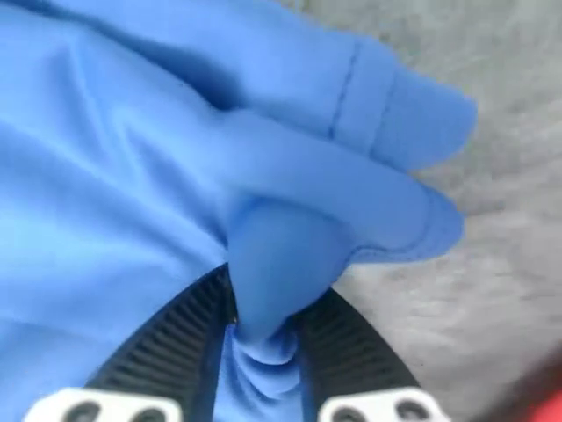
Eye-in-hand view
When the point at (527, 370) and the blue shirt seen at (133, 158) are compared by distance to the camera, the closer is the blue shirt seen at (133, 158).
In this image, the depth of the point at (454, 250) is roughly 0.12 meters.
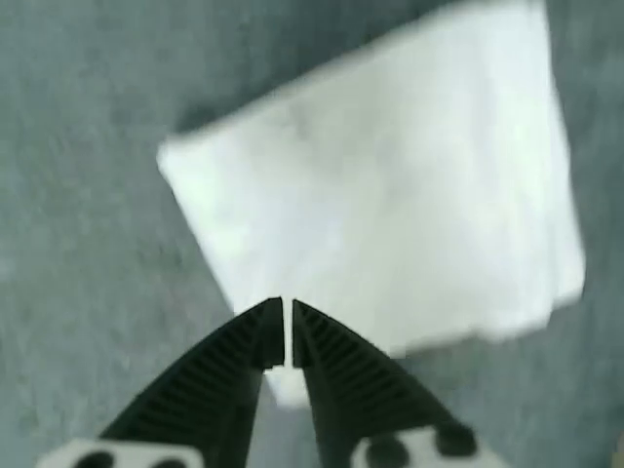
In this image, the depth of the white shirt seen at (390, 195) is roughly 0.22 meters.
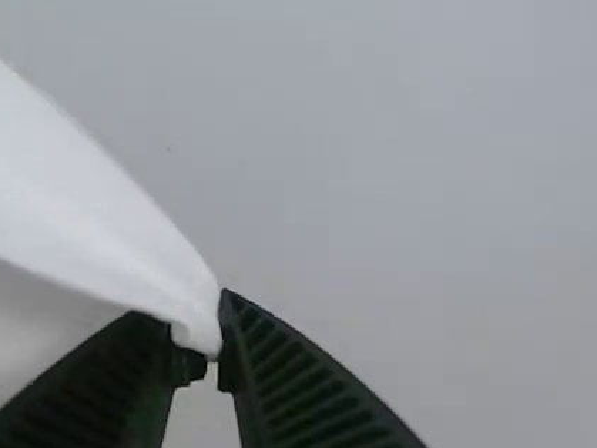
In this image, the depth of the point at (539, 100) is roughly 0.33 meters.
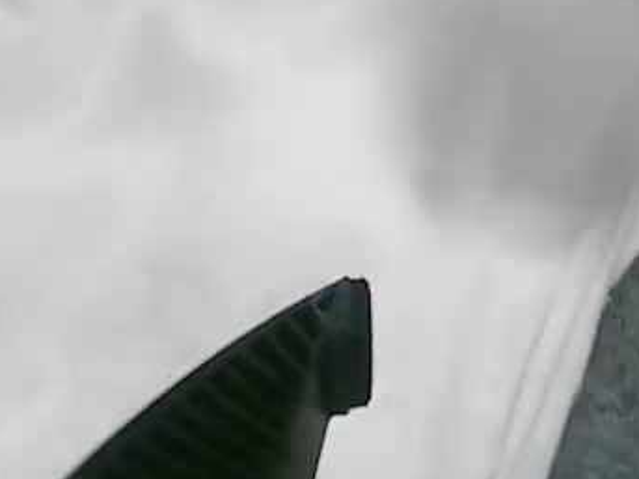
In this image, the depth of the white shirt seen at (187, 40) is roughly 0.16 meters.
